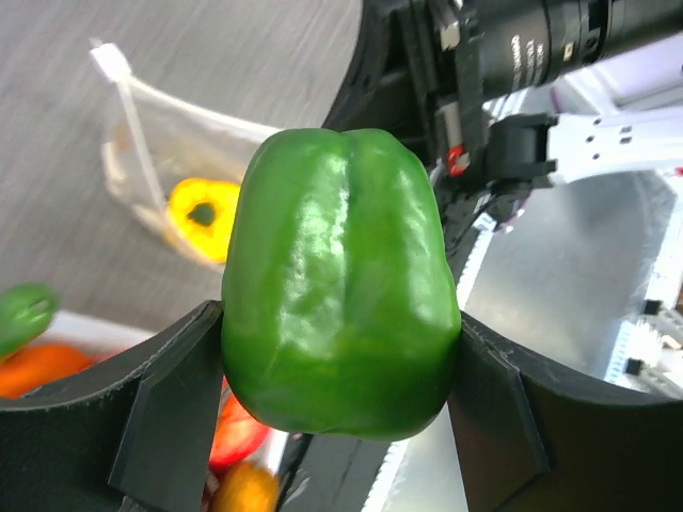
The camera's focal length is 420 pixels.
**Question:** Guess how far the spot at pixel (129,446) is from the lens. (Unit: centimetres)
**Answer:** about 7.5 centimetres

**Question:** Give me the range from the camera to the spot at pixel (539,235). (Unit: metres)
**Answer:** about 0.636 metres

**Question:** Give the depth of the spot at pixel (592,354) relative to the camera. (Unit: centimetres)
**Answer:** about 68.8 centimetres

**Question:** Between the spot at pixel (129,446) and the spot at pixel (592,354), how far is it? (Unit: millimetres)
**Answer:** about 773 millimetres

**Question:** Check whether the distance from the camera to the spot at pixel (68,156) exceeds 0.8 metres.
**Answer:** no

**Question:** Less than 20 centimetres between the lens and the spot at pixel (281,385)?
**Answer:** yes

